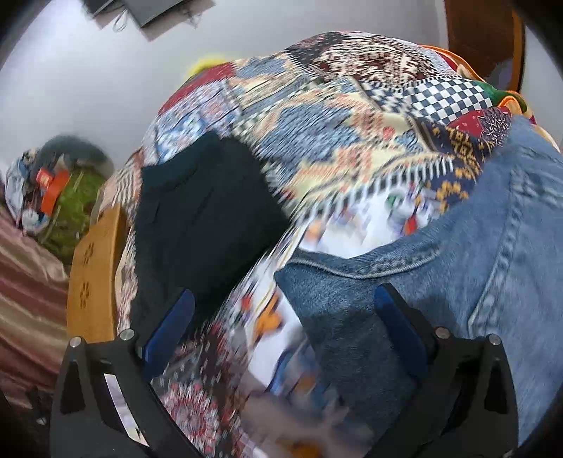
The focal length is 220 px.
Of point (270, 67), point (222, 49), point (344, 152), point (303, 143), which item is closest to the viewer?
point (344, 152)

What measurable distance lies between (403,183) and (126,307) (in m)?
0.37

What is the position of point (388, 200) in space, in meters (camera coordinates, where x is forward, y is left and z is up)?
(0.135, -0.073, 0.018)

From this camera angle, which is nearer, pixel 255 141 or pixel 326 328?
pixel 326 328

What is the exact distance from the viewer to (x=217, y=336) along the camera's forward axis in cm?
16.7

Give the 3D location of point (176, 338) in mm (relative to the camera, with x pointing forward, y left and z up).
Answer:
(78, 46, -48)

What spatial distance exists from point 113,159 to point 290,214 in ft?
5.06

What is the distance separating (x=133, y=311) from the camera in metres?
0.23

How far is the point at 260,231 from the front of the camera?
0.16 meters

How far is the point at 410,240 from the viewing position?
0.366 feet

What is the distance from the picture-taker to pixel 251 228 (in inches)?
6.35

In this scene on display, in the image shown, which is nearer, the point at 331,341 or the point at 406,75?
the point at 331,341

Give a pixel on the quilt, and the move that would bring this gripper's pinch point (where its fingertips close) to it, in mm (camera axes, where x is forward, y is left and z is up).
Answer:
[352, 123], offset (70, -74, 143)

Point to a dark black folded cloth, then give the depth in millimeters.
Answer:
(201, 218), 216 millimeters

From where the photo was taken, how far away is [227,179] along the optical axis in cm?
20.5

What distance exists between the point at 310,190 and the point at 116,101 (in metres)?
1.39

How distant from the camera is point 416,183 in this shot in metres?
0.14

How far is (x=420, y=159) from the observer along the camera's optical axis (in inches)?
5.74

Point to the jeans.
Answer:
[457,282]

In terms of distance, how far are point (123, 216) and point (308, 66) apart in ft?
2.01
